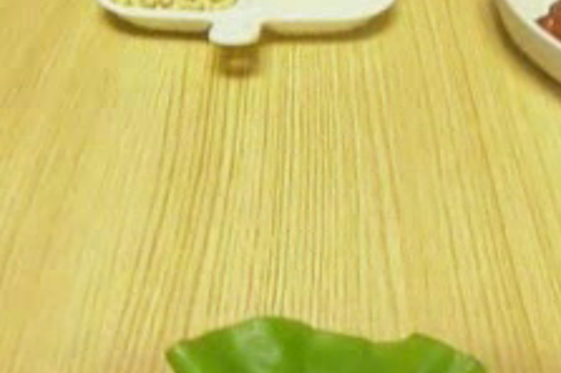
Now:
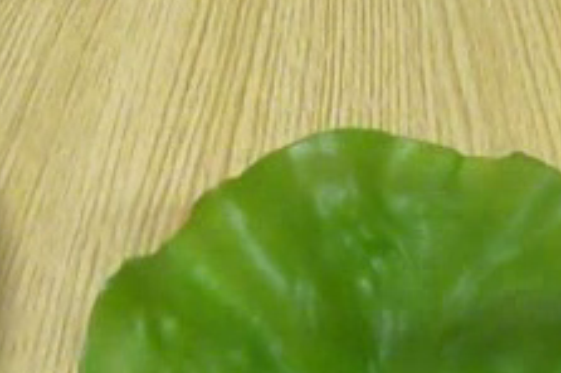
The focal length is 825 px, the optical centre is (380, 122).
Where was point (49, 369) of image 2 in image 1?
out of view
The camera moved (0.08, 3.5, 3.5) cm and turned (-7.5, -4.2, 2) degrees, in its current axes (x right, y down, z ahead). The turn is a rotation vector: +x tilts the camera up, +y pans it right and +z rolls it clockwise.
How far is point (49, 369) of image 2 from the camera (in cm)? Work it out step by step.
In image 1: out of view, so can't triangulate
Depth by eye: about 17.6 cm
